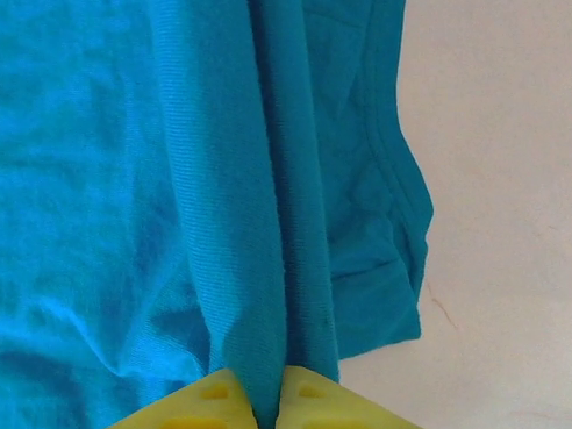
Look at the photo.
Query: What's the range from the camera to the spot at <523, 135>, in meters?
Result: ~0.305 m
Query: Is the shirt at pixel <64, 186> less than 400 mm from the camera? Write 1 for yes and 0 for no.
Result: 1
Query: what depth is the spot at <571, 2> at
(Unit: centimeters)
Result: ~33.2 cm
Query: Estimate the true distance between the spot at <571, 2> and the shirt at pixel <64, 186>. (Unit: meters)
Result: ~0.352 m
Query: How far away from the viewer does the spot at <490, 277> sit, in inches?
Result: ~11.2 in
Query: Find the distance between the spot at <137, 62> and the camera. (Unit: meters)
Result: ~0.201 m
